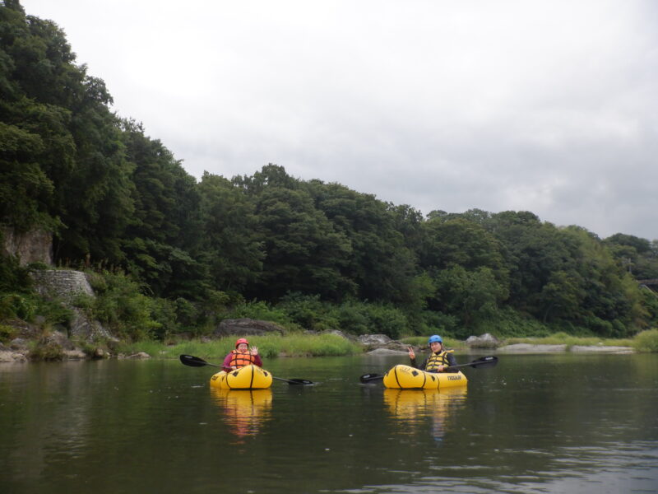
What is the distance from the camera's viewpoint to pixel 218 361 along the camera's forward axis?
953 inches

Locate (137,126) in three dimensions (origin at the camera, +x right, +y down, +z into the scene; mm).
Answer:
(-12428, -7831, 40281)

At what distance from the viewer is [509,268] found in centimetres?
7369

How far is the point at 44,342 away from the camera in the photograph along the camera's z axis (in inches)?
873

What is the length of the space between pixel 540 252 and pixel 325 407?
69.5 metres

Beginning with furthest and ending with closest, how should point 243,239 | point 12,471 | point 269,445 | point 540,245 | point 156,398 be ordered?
point 540,245 > point 243,239 > point 156,398 > point 269,445 > point 12,471

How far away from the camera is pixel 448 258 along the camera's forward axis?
70375 millimetres

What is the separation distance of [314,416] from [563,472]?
14.9 ft

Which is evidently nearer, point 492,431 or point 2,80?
point 492,431

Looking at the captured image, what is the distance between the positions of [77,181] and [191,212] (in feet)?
36.3

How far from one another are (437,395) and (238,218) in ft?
116

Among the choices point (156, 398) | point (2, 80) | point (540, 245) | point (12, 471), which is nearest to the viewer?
point (12, 471)

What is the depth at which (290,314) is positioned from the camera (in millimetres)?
44750

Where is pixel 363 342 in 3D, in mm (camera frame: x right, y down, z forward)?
(2340, 6360, 41500)

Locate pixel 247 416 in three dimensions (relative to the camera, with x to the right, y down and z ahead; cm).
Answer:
(-125, 262, 960)

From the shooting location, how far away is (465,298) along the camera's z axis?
63.0m

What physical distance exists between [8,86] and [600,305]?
71064 mm

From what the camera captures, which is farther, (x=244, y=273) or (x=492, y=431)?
(x=244, y=273)

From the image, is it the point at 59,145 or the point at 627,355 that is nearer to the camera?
the point at 59,145

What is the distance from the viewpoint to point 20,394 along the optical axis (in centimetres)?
1167

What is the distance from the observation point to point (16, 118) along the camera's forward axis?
85.8ft

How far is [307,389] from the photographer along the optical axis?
44.9 feet

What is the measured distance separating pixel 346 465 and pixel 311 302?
1615 inches
